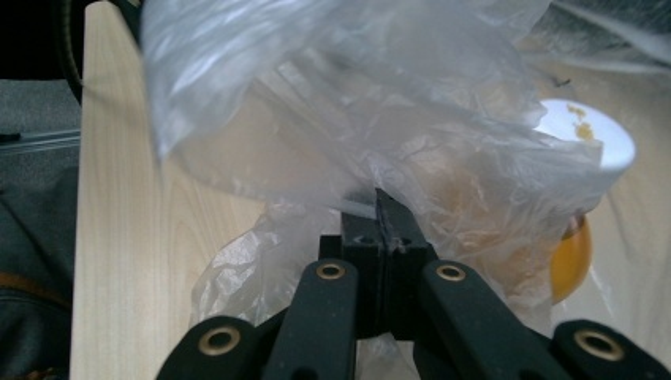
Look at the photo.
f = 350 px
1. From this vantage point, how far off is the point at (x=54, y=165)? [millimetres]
roughly 1082 millimetres
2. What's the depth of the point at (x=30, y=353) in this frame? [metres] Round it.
roughly 0.26 metres
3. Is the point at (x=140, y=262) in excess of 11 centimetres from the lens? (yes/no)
yes
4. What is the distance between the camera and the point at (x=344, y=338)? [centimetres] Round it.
roughly 5 centimetres
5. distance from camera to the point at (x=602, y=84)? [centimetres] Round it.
roughly 42 centimetres
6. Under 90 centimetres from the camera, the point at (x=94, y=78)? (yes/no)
yes
